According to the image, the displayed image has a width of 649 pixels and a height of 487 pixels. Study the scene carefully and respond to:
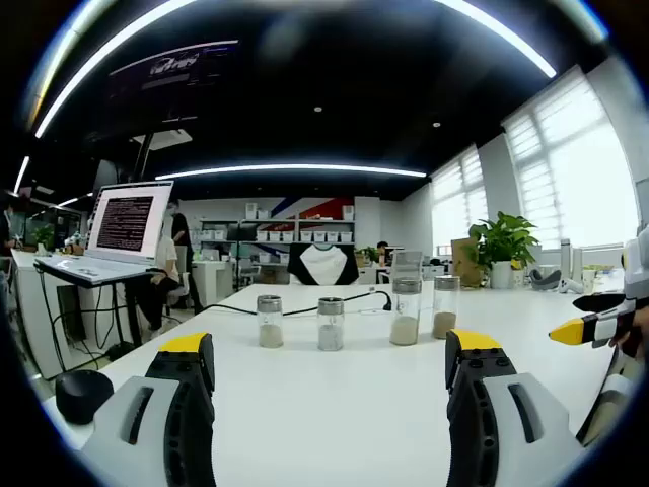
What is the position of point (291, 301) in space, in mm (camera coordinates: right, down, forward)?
(-142, 212, 720)

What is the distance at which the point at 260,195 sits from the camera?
16.657 ft

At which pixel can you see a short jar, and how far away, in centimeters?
(270, 321), 33.1 centimeters

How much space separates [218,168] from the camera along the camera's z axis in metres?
3.510

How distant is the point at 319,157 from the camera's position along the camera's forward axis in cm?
359.2

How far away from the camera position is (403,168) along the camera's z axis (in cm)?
392.3

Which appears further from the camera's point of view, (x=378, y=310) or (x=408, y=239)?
(x=408, y=239)

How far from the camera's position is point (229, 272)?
3778 millimetres

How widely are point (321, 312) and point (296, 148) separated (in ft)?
11.139

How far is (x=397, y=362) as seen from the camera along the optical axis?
0.900 feet

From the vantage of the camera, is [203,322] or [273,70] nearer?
[203,322]

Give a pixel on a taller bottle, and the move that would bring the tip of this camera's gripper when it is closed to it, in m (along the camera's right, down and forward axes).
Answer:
(406,311), offset (0.130, 0.071, 0.213)

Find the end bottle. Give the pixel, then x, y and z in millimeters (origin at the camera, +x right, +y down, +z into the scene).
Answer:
(444, 305), at (210, 120, 345)

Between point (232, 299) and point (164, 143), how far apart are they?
10.176ft

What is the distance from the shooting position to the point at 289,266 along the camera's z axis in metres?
1.294

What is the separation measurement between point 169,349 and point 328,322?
281 mm

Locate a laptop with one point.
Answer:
[117, 228]

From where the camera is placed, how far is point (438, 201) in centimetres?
383.9

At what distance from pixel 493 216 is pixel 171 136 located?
181.36 inches

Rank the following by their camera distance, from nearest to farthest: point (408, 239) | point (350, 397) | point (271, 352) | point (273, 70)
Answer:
point (350, 397), point (271, 352), point (273, 70), point (408, 239)

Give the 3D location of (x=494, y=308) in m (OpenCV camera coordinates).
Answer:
(0.479, 0.199, 0.471)
